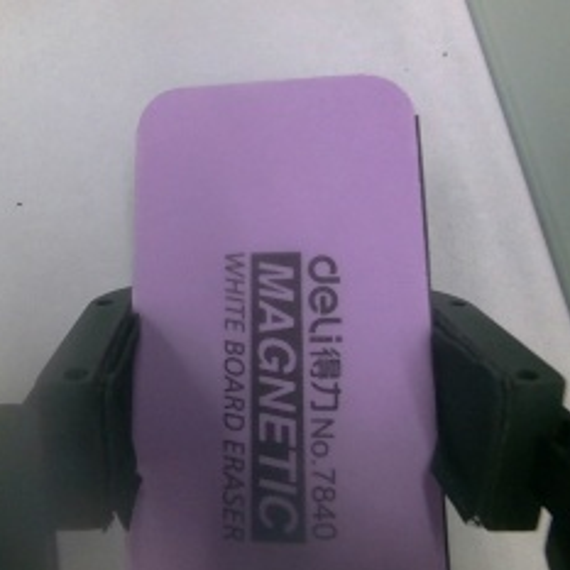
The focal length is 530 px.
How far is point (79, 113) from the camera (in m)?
0.130
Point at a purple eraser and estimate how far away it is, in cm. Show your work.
Location: (287, 421)
Edges: (143, 331), (429, 331)
Apparent span = 429 − 143 = 286 px
True span ≈ 4.2 cm
Distance from the camera = focal length × true span / apparent span = 530 × 4.2 / 286 = 7.8 cm
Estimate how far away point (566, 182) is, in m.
0.112
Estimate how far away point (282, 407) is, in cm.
7.5
